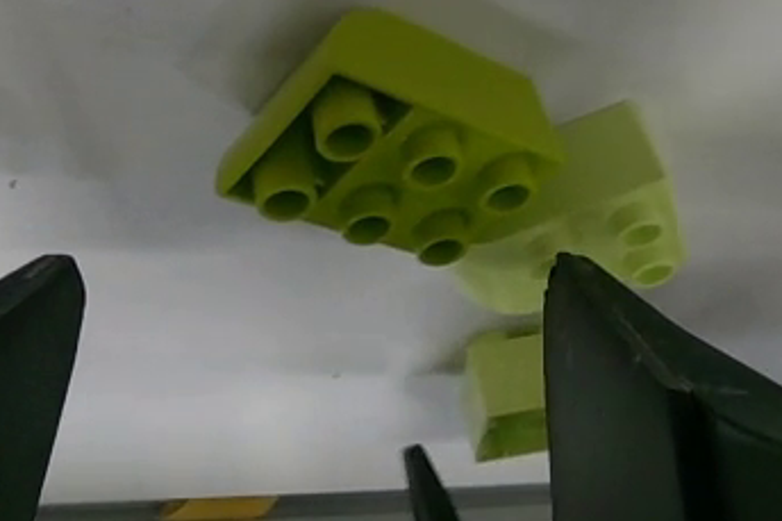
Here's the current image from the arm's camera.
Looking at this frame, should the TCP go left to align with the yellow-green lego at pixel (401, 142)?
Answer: nope
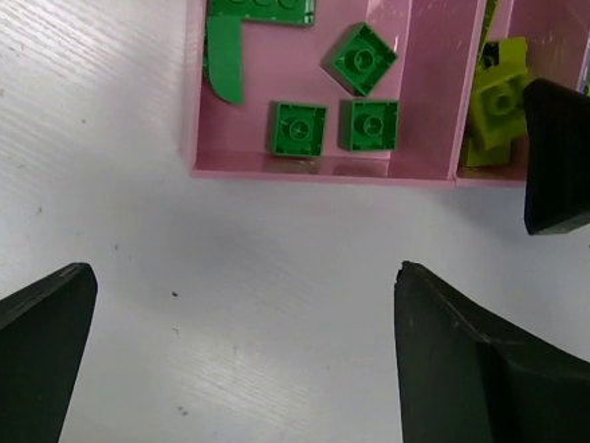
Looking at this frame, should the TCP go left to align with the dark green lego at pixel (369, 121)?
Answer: nope
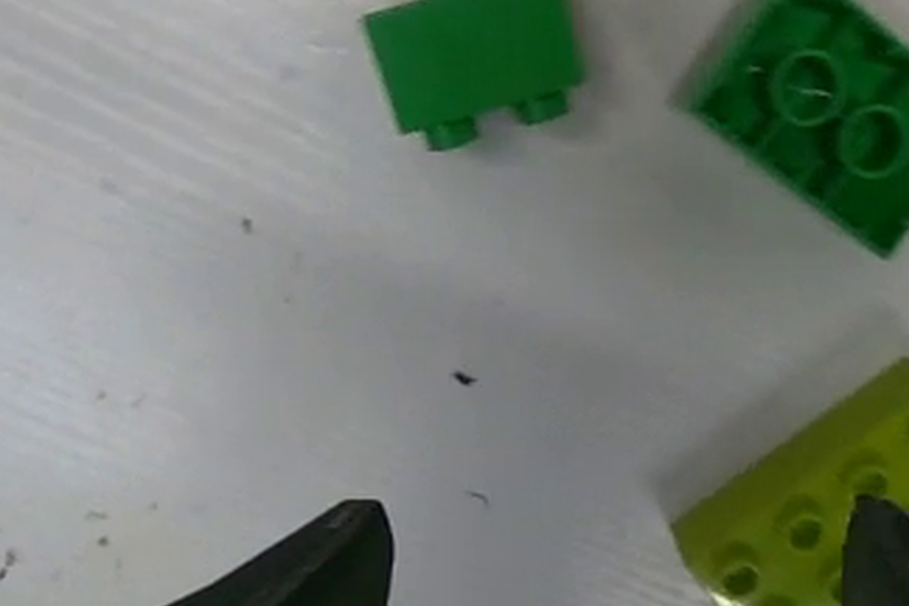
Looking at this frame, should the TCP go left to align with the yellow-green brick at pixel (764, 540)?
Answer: nope
